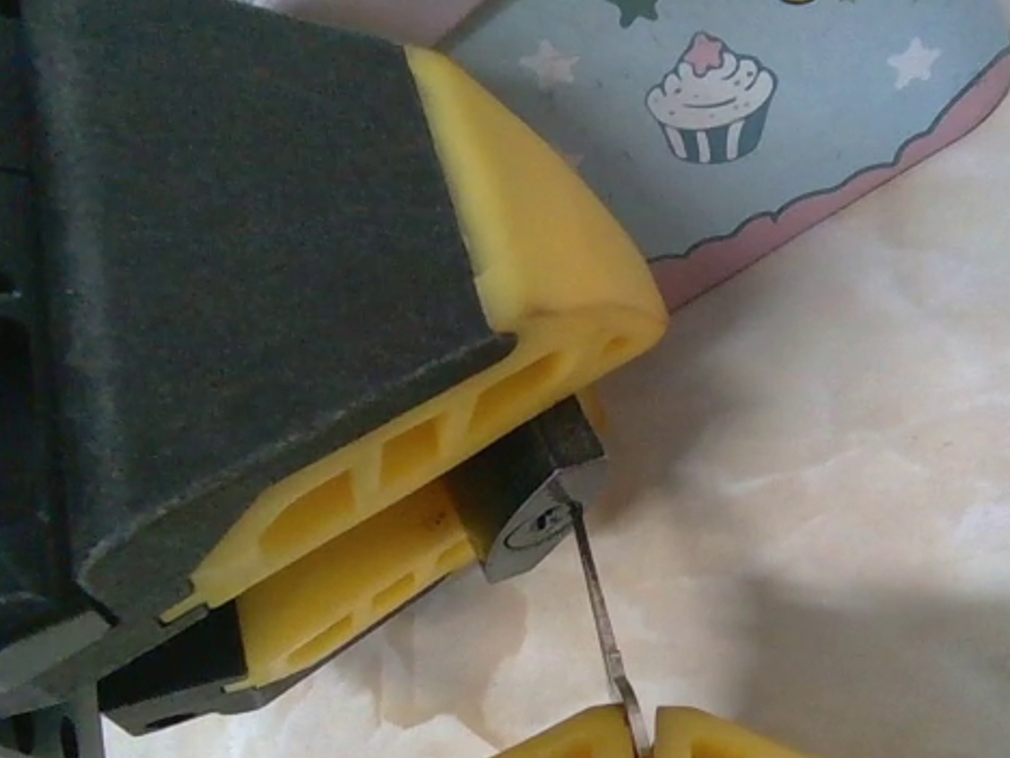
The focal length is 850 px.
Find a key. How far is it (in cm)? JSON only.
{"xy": [601, 620], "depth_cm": 11.9}
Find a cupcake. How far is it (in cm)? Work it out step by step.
Position in the image: (715, 98)
Endpoints: (673, 154), (752, 59)
Span in pixels = sqrt((752 - 673)^2 + (154 - 59)^2) = 124 px
Physical span ≈ 1.6 cm
Depth = focal length * physical span / span in pixels = 850 * 1.6 / 124 = 11.0 cm
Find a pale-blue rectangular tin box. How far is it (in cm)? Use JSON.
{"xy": [806, 104], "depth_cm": 11.8}
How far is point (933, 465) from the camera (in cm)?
10.4
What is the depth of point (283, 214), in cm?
7.5
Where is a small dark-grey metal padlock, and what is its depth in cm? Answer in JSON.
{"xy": [529, 521], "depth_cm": 10.4}
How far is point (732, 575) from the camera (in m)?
0.117
